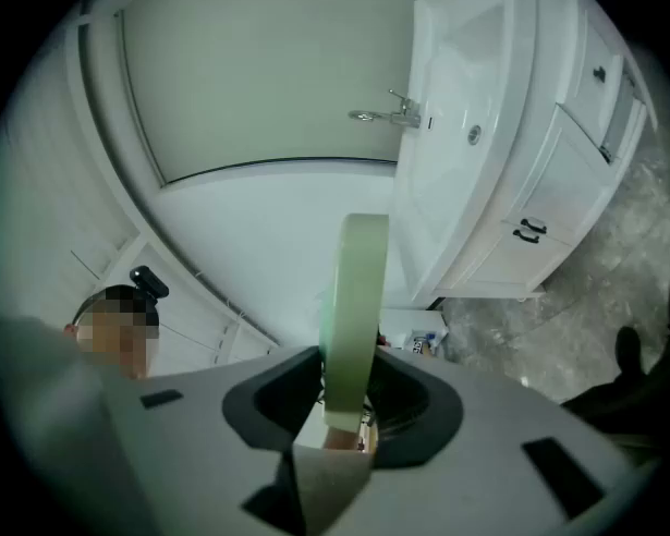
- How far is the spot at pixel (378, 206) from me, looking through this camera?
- 81.2 centimetres.
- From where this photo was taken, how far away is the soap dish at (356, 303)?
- 8.1 centimetres.
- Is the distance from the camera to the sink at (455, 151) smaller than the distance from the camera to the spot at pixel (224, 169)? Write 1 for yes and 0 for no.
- 1
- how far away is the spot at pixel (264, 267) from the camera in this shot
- 141.5 centimetres.
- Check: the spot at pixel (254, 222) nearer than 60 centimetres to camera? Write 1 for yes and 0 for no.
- 0
